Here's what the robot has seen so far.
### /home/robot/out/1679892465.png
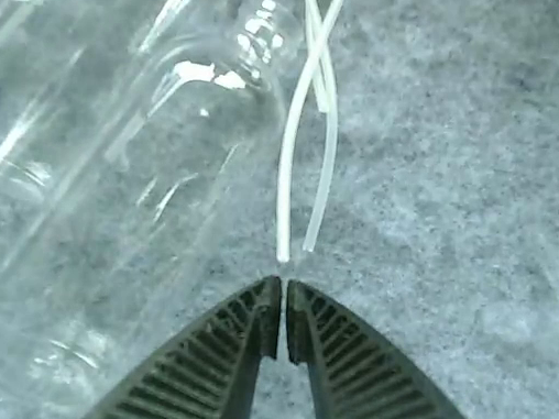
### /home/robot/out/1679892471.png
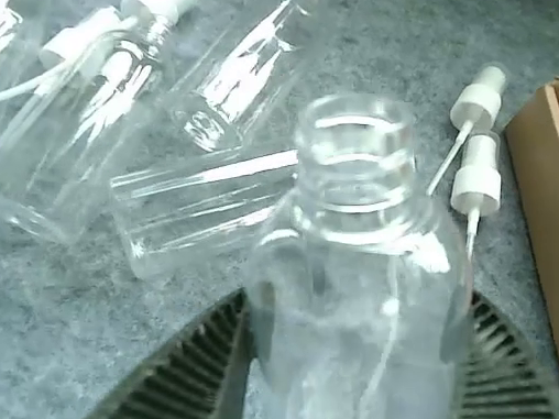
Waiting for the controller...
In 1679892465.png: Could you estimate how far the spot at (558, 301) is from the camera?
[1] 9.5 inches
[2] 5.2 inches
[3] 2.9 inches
[2]
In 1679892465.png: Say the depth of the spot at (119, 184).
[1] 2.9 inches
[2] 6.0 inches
[2]
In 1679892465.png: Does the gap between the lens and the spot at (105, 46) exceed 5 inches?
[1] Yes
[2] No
[1]
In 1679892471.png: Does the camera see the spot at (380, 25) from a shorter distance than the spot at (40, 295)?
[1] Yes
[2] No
[2]
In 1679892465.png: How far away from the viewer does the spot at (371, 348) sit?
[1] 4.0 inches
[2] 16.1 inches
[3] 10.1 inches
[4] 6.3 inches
[1]
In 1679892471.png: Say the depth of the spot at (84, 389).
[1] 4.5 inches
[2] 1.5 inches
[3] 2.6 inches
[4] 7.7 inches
[4]
